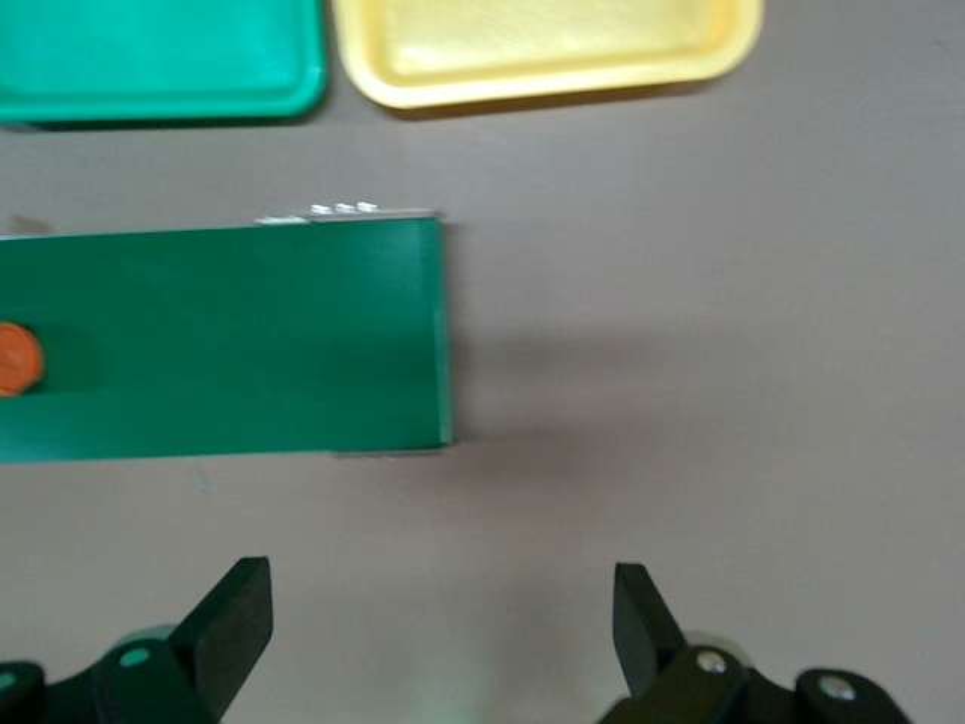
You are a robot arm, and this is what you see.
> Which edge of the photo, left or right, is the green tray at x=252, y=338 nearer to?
left
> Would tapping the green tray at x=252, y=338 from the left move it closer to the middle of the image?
yes
